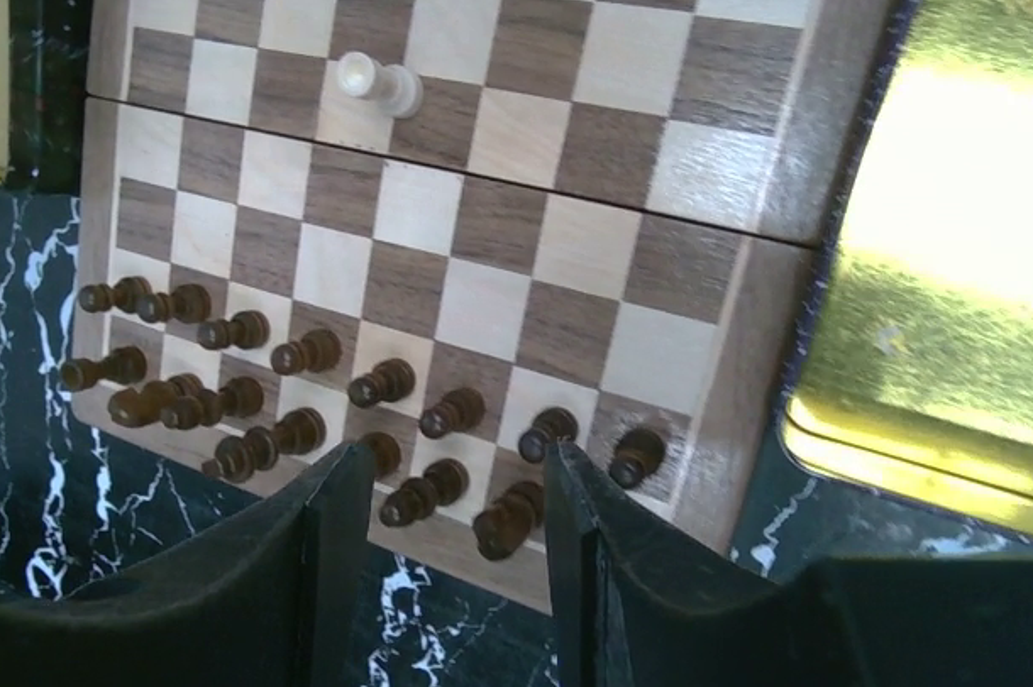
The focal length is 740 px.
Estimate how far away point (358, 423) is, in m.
0.278
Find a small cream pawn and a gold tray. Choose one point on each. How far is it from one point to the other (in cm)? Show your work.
Small cream pawn: at (381, 83), depth ≈ 23.5 cm
Gold tray: at (999, 395), depth ≈ 21.6 cm
Gap across the image ≈ 21.1 cm
Depth gap = 23.5 − 21.6 = 1.9 cm
Total distance = √(gap across the image² + depth gap²) = √(21.1² + 1.9²) = 21.2 cm
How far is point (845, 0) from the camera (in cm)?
19.8
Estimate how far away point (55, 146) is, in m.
0.299
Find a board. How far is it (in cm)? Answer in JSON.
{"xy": [646, 83], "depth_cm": 22.0}
